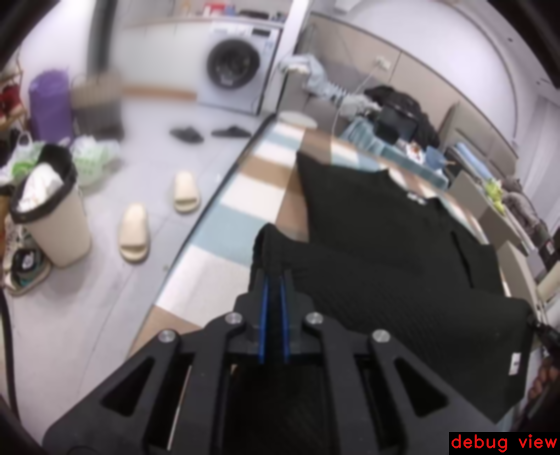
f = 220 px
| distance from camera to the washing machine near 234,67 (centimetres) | 187 |
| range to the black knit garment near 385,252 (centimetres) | 28 |
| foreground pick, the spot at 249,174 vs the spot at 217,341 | spot at 217,341 |
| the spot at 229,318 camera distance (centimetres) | 8 |
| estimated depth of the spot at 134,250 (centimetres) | 75 |
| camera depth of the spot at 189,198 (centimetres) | 101 |
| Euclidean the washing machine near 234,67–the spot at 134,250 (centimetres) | 211 |
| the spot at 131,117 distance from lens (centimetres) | 165 |
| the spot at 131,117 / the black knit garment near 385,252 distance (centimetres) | 239 |
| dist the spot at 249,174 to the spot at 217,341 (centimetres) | 30 |
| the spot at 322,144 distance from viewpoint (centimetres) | 51 |
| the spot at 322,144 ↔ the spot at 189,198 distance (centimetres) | 74 |
